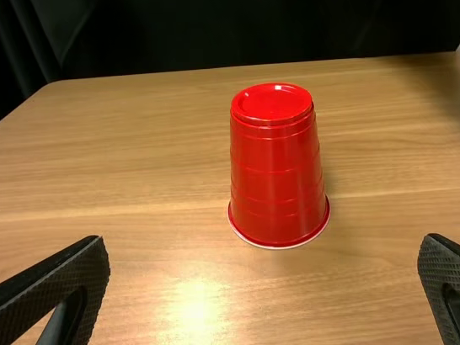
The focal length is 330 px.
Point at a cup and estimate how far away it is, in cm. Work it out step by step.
Position in the image: (278, 205)
Endpoints: (279, 82), (279, 247)
Apparent size = 247 − 82 = 165 px
Actual size ≈ 13.5 cm
Distance from the camera = focal length × actual size / apparent size = 330 × 13.5 / 165 = 27.0 cm
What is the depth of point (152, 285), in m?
0.252
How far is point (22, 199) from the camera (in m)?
0.346
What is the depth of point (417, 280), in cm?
23.9
